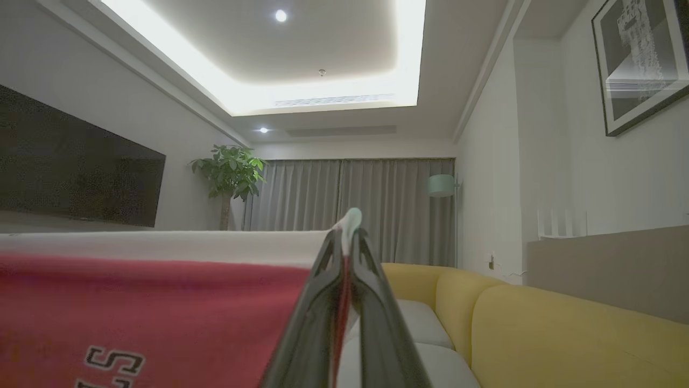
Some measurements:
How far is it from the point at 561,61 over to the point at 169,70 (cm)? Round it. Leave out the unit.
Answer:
306
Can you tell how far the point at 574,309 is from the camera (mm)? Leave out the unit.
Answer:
638
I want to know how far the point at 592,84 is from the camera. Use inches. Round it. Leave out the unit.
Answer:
49
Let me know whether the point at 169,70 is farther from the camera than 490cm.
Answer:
no
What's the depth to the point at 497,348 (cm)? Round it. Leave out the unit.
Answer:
90
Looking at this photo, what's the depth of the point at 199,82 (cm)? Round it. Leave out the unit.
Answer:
263
